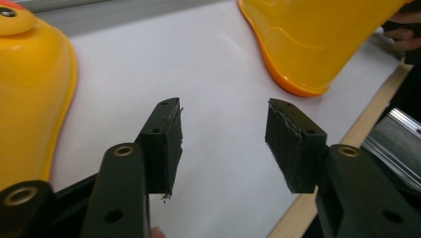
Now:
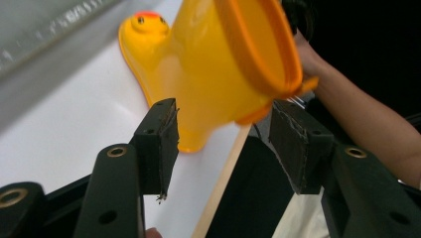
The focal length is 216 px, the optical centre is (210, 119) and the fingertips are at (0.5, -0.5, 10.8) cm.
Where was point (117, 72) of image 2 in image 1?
[231, 15]
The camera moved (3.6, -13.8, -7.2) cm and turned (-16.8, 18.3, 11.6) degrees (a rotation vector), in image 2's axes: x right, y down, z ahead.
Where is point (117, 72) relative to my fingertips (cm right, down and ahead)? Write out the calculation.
Same point in image 1: (231, 15)
Lens distortion: small
Without the rotation = (231, 15) rotated by (16.8, -18.3, -11.6) degrees = (122, -81)
Disparity in y = -81 − 72 = -153 px
Pixels from centre = -81 − 119 = -200 px
Depth = (focal length × move down − pixels from centre × move ahead) / disparity = (216 × (-13.8) − (-200) × (-7.2)) / (-153) = (-2980.8 − 1440) / (-153) = -4420.8 / (-153) = 28.9 cm
Right of the camera = (x − centre x) × depth / focal length = (117 − 210) × 28.9 / 216 = -12.4 cm
Down from the camera = (y − centre y) × depth / focal length = (72 − 119) × 28.9 / 216 = -6.3 cm
From the fingertips = (right, down, depth) − fingertips = (-12.4, -6.3, 28.9) − (0.5, -0.5, 10.8) = (-12.9, -5.8, 18.1) cm
Between the fingers? no
